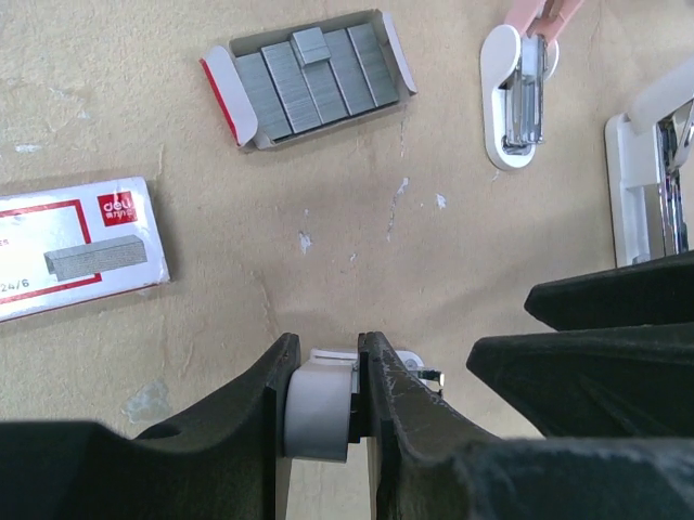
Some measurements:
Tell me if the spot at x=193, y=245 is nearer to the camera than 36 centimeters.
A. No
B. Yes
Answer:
B
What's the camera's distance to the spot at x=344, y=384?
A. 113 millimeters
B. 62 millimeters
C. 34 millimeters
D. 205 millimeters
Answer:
A
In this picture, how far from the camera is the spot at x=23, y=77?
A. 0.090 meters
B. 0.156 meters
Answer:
B
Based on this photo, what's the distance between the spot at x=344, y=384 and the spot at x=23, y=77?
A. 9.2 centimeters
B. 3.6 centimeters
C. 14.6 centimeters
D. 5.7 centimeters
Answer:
C
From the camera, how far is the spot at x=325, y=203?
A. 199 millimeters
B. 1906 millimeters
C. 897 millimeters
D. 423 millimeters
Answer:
A
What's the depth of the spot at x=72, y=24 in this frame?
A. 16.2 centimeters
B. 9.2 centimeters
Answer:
A
